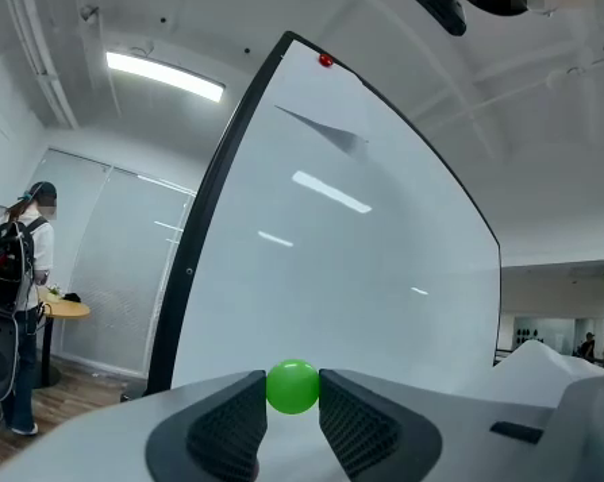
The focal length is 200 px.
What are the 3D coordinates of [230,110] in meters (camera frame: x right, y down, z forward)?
(-0.983, -1.869, 2.591)

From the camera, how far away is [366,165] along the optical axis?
1.004ft

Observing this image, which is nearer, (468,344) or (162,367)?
(162,367)

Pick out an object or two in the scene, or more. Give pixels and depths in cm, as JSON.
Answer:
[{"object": "small green ball", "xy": [291, 385], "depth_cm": 9.1}]

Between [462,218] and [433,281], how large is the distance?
11.61 inches

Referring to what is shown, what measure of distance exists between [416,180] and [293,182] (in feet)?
0.950

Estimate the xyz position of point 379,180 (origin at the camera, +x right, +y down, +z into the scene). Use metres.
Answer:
(0.122, -0.099, 0.314)

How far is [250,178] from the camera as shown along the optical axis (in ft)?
0.684

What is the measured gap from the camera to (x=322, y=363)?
0.204 meters

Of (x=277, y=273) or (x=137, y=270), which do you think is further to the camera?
(x=137, y=270)

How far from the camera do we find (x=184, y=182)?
2.388 m

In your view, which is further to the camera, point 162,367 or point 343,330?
point 343,330

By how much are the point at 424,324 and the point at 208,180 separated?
39.7cm

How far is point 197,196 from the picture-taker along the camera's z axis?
178mm

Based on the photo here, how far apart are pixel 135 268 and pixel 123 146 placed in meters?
1.561

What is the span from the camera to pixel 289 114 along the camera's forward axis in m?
0.252

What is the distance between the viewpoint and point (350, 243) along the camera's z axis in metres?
0.257

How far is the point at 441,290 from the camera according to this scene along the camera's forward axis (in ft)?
1.193
